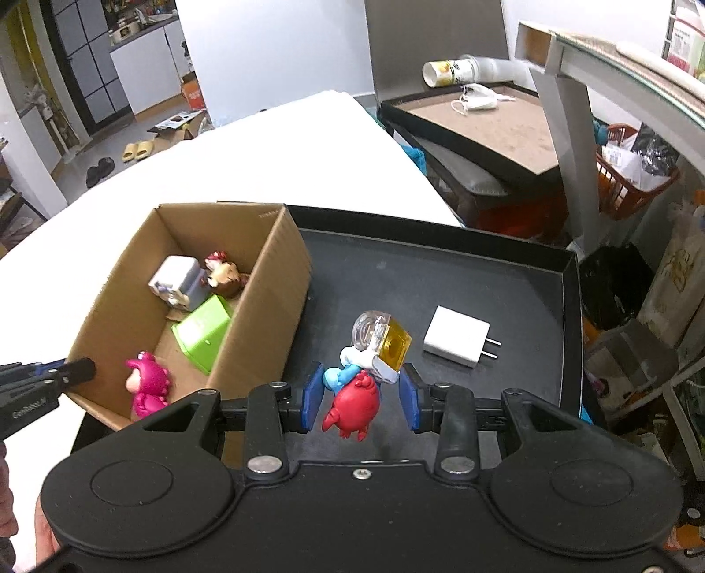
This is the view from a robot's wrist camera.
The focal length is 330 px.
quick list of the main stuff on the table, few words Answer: cardboard box, small toys, white plug, black tray
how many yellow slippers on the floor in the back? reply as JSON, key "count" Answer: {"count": 2}
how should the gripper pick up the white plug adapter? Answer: Grip it by the sides of the white body and keep the fingers off the metal prongs.
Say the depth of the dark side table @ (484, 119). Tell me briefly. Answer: Its depth is about 22.4 inches.
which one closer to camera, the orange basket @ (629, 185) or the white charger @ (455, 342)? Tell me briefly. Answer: The white charger is in front.
